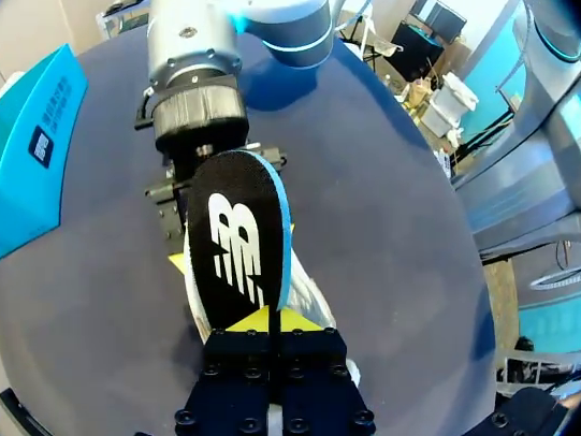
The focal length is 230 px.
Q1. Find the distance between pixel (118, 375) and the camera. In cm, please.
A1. 16.1 centimeters

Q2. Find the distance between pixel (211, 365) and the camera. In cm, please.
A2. 6.7 centimeters

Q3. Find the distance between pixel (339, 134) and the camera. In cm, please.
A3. 32.6 centimeters

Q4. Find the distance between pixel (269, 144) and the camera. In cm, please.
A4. 29.7 centimeters

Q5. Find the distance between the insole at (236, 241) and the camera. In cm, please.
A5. 11.8 centimeters

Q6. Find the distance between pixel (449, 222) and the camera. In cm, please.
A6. 31.4 centimeters

